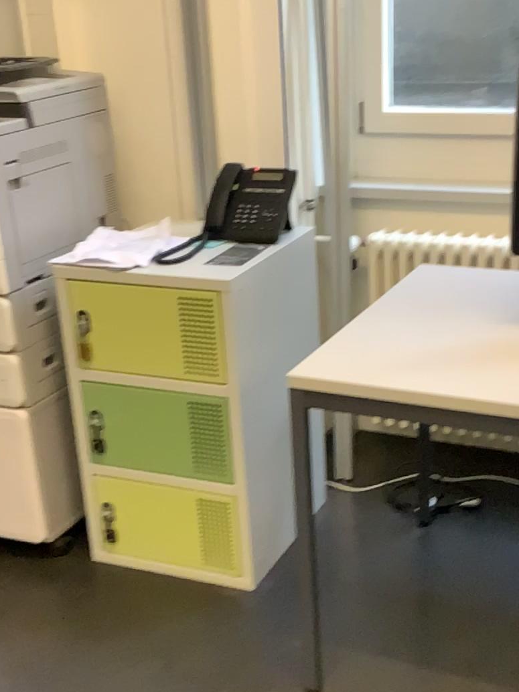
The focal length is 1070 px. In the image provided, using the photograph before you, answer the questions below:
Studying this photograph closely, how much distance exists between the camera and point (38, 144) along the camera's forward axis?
8.61 ft

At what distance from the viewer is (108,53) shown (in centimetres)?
296

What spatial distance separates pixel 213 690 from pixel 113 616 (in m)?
0.40

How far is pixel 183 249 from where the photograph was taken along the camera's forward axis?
2645 millimetres

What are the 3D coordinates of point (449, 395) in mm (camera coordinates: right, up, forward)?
(335, -87, 1871)

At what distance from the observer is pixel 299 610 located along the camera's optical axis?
2557 mm

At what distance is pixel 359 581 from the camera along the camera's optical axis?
8.70 feet

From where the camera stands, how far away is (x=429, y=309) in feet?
7.52

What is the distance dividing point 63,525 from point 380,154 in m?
1.44

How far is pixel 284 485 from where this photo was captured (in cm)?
279

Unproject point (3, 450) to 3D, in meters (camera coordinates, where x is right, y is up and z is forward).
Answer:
(-0.66, -0.27, 2.77)

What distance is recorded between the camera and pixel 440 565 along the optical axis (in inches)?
106

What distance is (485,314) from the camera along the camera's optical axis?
2242 millimetres

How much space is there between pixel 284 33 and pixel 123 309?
0.96 meters

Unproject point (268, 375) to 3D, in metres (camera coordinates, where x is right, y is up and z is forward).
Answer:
(0.02, -0.07, 2.67)
